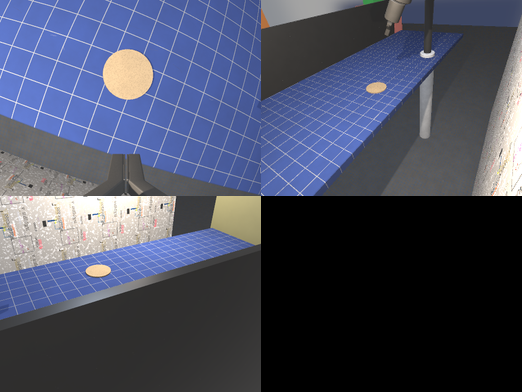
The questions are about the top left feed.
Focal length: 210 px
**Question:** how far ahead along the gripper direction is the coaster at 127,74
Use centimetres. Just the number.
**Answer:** 26.6

